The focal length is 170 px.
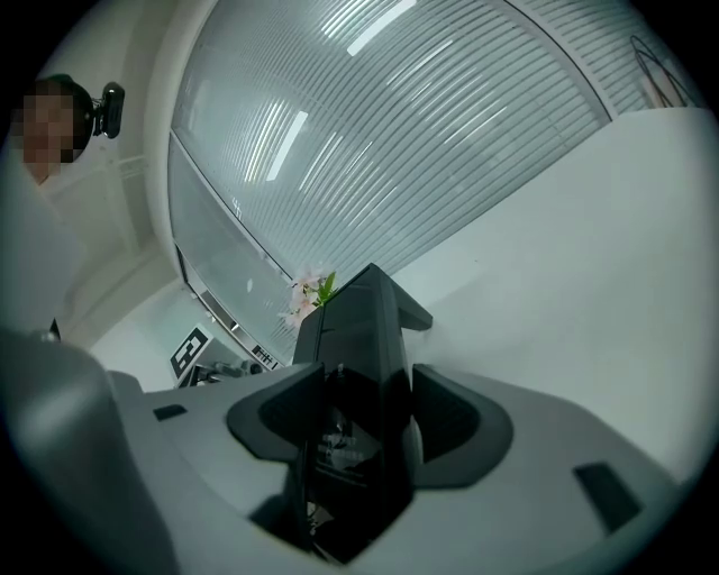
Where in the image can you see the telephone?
(361, 338)

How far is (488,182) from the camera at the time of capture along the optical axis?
29.4cm

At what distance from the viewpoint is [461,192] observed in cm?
33.1

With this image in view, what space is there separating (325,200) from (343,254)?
6.78 inches

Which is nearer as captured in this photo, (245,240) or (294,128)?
(294,128)

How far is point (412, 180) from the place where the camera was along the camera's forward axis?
1.172 feet

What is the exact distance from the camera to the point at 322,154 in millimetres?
387

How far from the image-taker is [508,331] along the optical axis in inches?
4.56

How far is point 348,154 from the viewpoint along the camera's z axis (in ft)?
1.215

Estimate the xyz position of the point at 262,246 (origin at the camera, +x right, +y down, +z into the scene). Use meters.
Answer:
(-0.421, -0.150, 0.646)

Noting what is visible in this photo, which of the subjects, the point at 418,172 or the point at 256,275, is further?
the point at 256,275

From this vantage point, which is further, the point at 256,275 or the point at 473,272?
the point at 256,275

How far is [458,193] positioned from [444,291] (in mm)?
260

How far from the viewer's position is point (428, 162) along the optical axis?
0.323 meters

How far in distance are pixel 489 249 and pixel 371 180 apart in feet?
1.046

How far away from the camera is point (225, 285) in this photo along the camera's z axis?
97.6 cm

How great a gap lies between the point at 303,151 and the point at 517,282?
0.555 m

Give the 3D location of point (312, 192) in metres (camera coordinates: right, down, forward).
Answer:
(-0.147, -0.263, 0.457)
